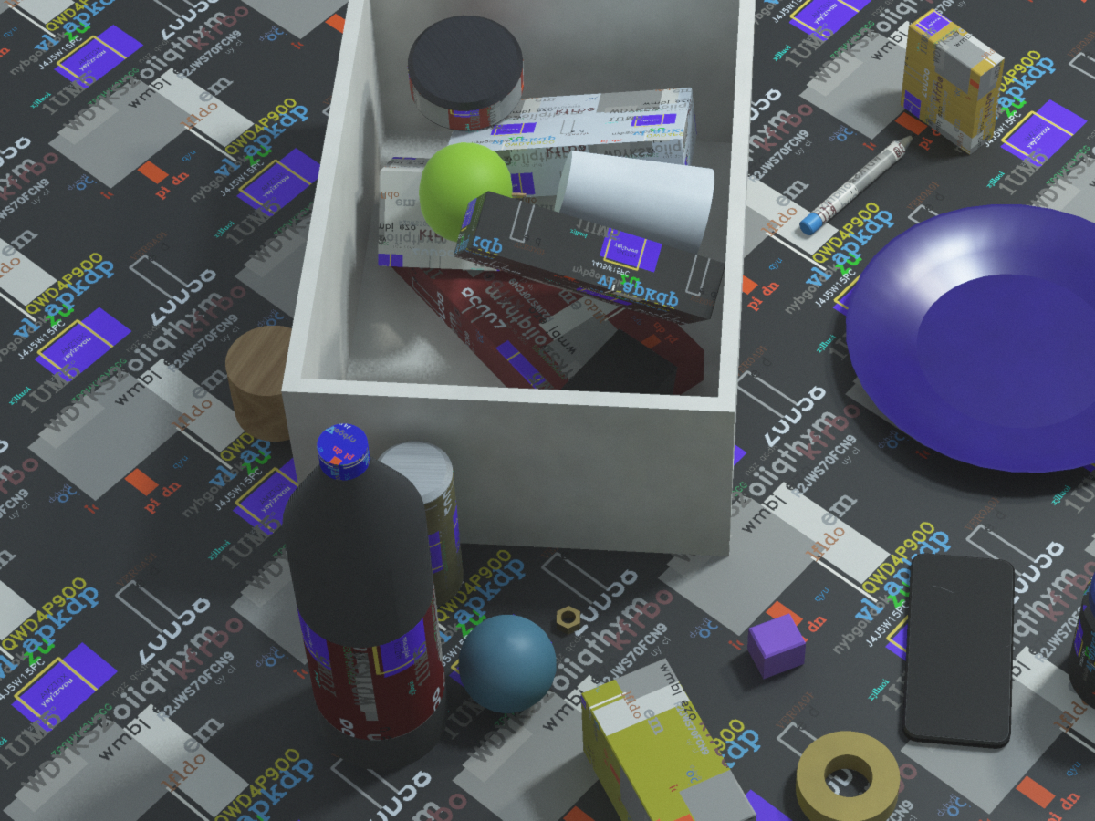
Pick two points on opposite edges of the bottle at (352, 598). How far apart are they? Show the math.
Actual size ≈ 8.6 cm
Edges: (296, 605), (434, 588)
Size in pixels = √((434 − 296)² + (605 − 588)²) = 139 px
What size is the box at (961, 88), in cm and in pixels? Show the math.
Actual size ≈ 8.4 cm
Edges: (906, 50), (995, 112)
Size in pixels = √((995 − 906)² + (112 − 50)²) = 108 px
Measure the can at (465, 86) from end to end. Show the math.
Actual size ≈ 8.8 cm
Edges: (465, 15), (465, 129)
Size in pixels = 129 − 15 = 114 px
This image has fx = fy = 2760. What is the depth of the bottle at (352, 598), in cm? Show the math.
Depth = focal length × actual size ÷ size in pixels = 2760 × 8.6 ÷ 139 = 170.8 cm
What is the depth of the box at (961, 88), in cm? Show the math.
Depth = focal length × actual size ÷ size in pixels = 2760 × 8.4 ÷ 108 = 214.7 cm
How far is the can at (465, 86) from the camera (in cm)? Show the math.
Depth = focal length × actual size ÷ size in pixels = 2760 × 8.8 ÷ 114 = 213.1 cm
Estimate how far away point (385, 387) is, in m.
1.828
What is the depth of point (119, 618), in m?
1.928
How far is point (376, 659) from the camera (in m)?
1.738
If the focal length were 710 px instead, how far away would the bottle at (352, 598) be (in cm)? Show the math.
Depth = focal length × actual size ÷ size in pixels = 710 × 8.6 ÷ 139 = 43.9 cm
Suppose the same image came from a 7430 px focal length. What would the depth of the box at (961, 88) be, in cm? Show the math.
Depth = focal length × actual size ÷ size in pixels = 7430 × 8.4 ÷ 108 = 577.9 cm
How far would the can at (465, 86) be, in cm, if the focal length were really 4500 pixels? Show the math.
Depth = focal length × actual size ÷ size in pixels = 4500 × 8.8 ÷ 114 = 347.4 cm
